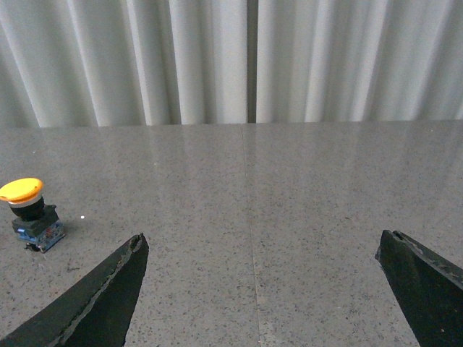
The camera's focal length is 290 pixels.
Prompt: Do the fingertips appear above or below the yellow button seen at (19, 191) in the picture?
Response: below

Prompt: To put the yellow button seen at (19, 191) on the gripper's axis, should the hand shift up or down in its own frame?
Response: down

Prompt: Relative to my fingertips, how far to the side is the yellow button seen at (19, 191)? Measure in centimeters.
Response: 23.0 left

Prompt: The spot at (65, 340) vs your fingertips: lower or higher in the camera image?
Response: lower

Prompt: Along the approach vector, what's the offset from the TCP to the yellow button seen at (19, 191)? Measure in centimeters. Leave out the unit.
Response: 17.4

